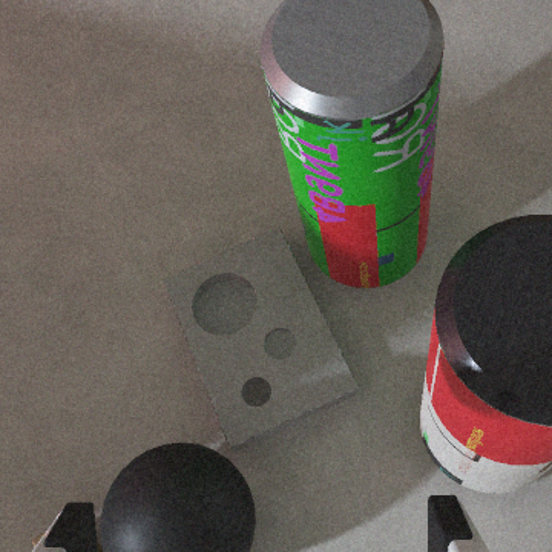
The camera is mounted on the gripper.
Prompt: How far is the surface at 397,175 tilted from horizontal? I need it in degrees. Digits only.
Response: 90

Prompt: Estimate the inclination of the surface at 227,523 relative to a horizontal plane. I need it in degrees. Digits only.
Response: 53

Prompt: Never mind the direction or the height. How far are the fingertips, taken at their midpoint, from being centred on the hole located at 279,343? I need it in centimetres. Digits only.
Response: 8.5

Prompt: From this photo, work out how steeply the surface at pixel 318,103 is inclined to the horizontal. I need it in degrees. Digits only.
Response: 45

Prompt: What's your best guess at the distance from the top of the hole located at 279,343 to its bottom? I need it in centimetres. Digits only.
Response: 0.3

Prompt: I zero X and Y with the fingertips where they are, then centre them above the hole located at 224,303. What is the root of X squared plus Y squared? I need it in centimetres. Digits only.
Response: 11.0

